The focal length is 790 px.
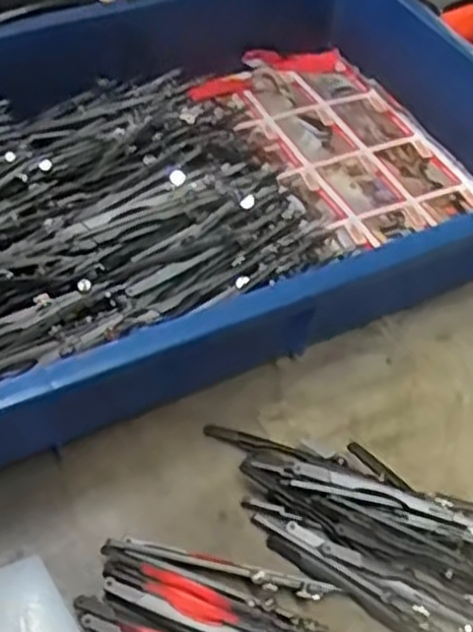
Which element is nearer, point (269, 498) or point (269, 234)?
point (269, 498)

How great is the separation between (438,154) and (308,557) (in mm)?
342

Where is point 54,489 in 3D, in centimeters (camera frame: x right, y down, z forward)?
(-9.2, 8.8, 39.2)

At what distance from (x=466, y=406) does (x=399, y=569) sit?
4.70 inches

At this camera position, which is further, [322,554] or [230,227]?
[230,227]

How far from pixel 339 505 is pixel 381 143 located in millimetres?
308

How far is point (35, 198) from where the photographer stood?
1.489ft

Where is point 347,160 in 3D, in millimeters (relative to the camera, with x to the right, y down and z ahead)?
(78, -109, 582)

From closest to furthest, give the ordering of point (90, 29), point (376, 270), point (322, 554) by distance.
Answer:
1. point (322, 554)
2. point (376, 270)
3. point (90, 29)

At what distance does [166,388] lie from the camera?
0.416 metres

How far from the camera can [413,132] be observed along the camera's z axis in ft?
2.018

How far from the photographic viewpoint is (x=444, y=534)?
1.250ft

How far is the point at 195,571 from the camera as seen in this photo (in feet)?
1.208

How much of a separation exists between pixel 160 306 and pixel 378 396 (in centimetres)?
13.6

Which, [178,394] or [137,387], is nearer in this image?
[137,387]

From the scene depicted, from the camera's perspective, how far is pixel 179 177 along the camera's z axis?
0.478m

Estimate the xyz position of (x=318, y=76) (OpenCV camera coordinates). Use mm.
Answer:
(63, -186, 650)

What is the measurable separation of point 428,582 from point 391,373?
0.134 meters

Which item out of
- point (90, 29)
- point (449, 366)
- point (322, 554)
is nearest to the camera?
point (322, 554)

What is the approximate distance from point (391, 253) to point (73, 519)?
0.699ft

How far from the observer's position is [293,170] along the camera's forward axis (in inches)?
22.25

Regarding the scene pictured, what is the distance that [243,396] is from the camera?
444 mm

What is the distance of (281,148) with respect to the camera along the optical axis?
0.587 metres
